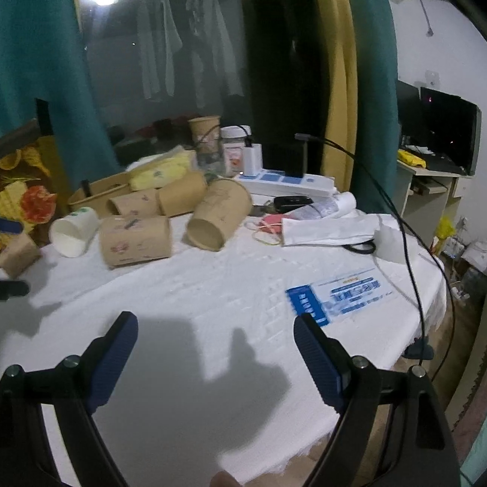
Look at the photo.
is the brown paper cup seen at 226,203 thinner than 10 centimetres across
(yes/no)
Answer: yes
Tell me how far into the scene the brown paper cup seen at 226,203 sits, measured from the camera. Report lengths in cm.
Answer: 29.2
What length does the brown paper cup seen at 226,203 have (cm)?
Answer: 10.5
